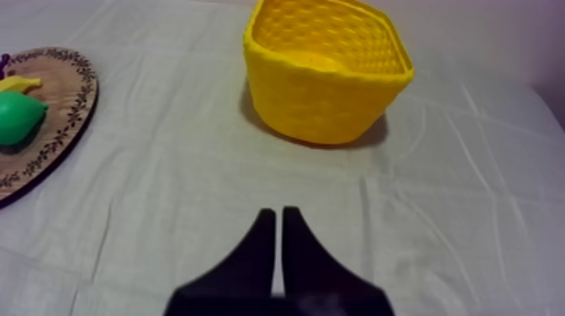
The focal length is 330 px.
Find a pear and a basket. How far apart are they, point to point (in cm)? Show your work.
Pear: at (18, 118), depth ~ 26.1 cm
Basket: at (324, 75), depth ~ 28.0 cm
Gap in the image plane ~ 32.5 cm
Depth gap = 28.0 - 26.1 = 1.9 cm
Straight-line distance = sqrt(gap in the image plane**2 + depth gap**2) = sqrt(32.5**2 + 1.9**2) = 32.6 cm
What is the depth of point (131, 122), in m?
0.339
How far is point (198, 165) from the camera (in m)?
0.318
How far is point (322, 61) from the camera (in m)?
0.479
